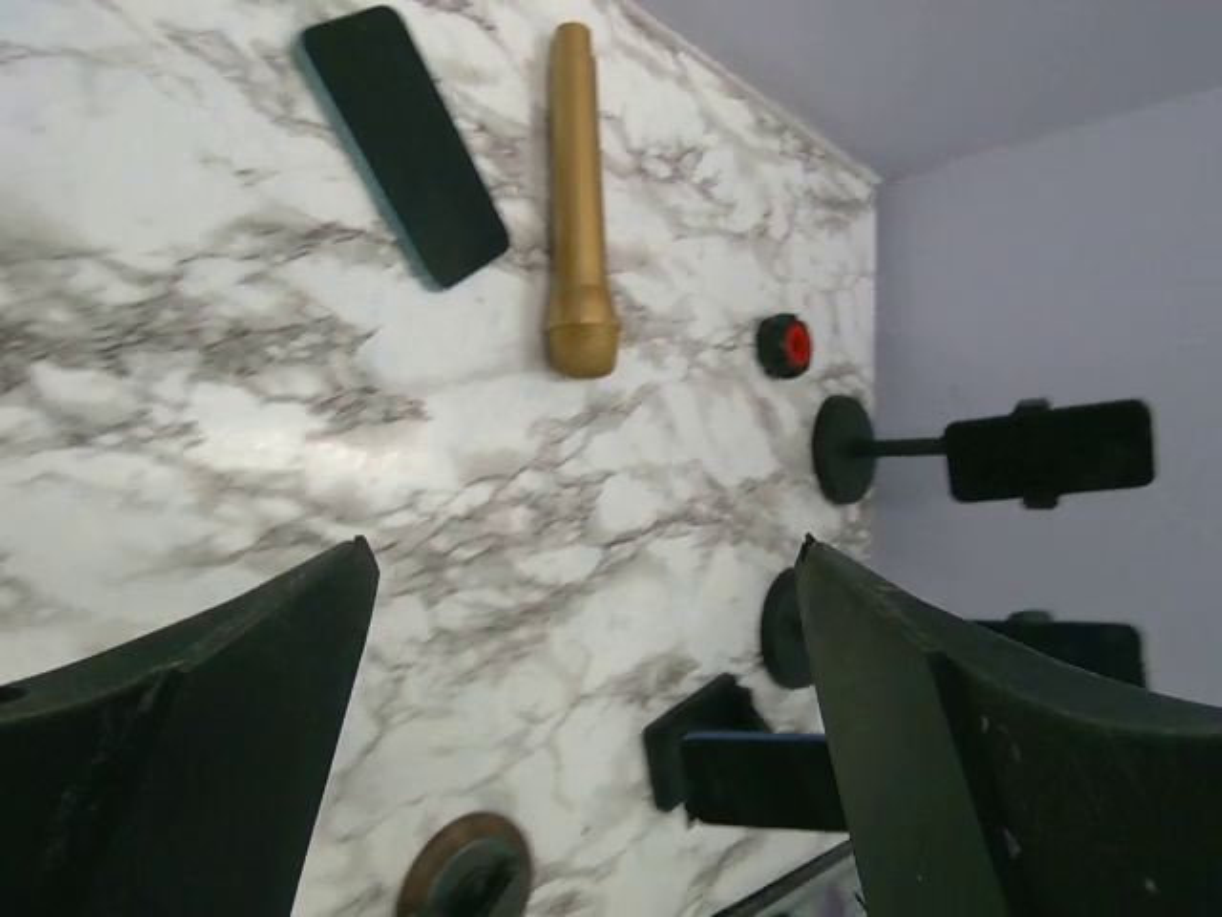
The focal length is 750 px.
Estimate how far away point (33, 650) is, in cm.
30.1
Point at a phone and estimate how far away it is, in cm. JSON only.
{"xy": [363, 65], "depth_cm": 39.7}
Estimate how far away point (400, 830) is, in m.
0.41
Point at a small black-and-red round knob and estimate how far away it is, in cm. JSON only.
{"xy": [783, 335], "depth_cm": 65.2}
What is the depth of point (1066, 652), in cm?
47.8
